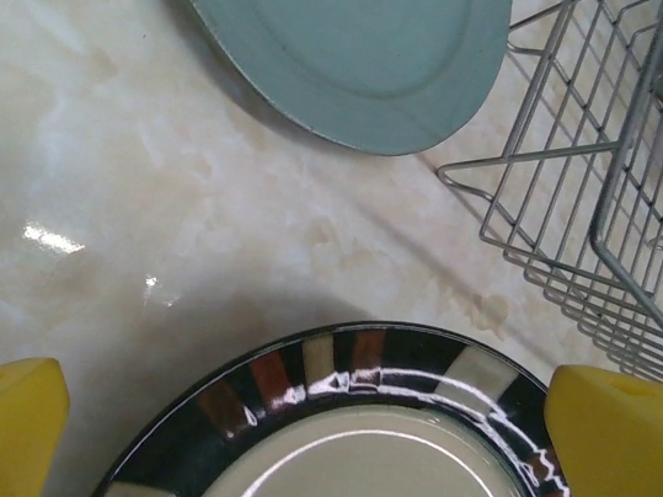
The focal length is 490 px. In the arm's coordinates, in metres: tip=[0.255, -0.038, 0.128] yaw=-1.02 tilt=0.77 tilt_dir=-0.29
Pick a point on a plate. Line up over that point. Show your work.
Plate: pixel (348, 396)
Spot straight below the gripper: (131, 303)
Gap right in the image ≈ 0.066 m
Gap up in the image ≈ -0.034 m
Image right, in the arm's axes = (cos(yaw), sin(yaw)) = (cos(-1.02), sin(-1.02)) = (0.523, -0.852)
Image up, in the arm's axes = (-sin(yaw), cos(yaw)) = (0.852, 0.523)
Move = gap right * image right + gap up * image up = 0.066 * (0.523, -0.852) + (-0.034) * (0.852, 0.523) = (0.006, -0.074) m
Target = tip + move = (0.255, -0.038) + (0.006, -0.074) = (0.261, -0.112) m
Distance to move = sqrt(0.006^2 + (-0.074)^2) = 0.074 m
Lined up before the move (within 0.02 m)? 0.074 >= 0.02, so no
